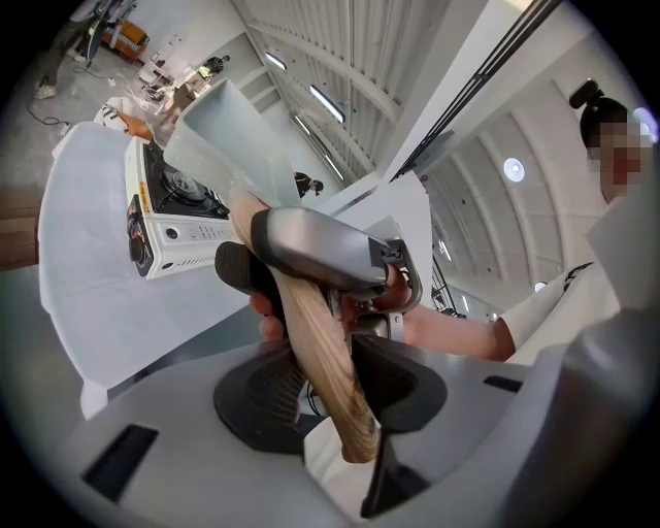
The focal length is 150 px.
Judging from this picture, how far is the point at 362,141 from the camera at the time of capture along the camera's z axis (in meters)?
2.93

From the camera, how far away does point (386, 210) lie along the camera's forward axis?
12.487 ft

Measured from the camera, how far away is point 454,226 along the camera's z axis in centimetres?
616.2

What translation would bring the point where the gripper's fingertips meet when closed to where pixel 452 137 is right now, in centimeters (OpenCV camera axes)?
(330.4, -337.3, 271.6)

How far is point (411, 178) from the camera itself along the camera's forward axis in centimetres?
367.2

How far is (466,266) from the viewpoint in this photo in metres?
6.49

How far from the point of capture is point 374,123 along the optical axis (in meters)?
2.10

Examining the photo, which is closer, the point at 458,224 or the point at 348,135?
the point at 348,135

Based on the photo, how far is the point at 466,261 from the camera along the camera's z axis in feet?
20.99

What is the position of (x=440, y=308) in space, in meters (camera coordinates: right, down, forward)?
(4.814, 2.042, 5.667)

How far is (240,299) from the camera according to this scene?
0.42 meters

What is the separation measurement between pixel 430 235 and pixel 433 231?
14.598 feet

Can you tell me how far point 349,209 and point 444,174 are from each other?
483.0cm

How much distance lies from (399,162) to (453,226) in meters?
6.17

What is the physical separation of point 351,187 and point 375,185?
53.8cm

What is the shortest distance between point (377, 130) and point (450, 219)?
6.34 m

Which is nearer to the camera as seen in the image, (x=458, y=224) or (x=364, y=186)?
(x=364, y=186)

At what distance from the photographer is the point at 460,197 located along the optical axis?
4.90 m

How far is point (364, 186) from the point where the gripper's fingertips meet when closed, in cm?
337.6

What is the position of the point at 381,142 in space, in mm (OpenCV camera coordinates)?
(974, -2200, 2391)

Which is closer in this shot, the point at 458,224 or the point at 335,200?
the point at 335,200

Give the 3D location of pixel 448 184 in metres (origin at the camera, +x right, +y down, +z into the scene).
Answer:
(4.936, -3.196, 5.098)

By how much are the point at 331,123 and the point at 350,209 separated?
8.176 feet
